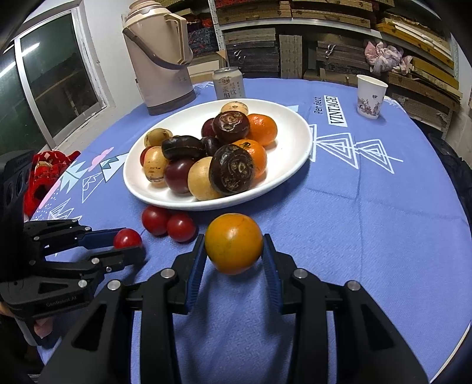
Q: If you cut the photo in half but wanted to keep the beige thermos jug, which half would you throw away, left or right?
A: right
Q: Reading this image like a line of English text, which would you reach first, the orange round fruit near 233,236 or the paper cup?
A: the orange round fruit
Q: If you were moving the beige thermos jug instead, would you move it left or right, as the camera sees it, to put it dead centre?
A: right
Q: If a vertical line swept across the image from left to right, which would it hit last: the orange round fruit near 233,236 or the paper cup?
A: the paper cup
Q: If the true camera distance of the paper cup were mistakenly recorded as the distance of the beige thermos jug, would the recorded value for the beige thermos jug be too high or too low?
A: too low
